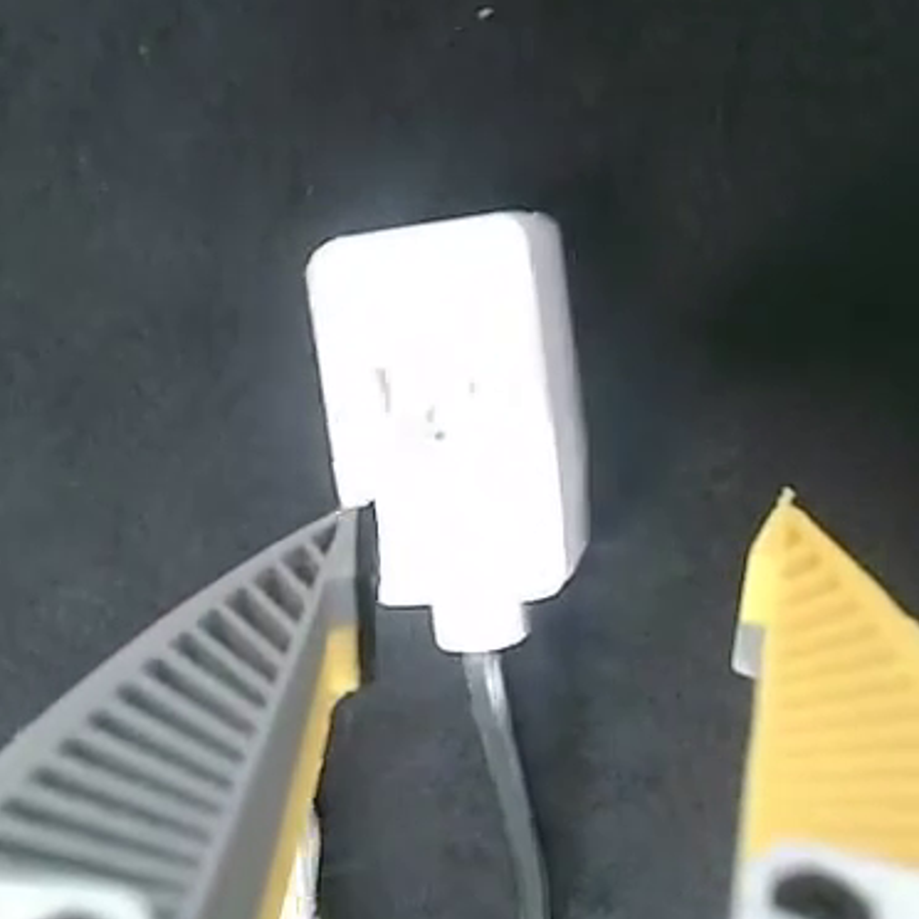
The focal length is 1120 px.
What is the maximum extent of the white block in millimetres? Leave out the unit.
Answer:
59
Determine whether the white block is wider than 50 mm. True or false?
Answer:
false
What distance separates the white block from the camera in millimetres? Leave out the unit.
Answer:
146
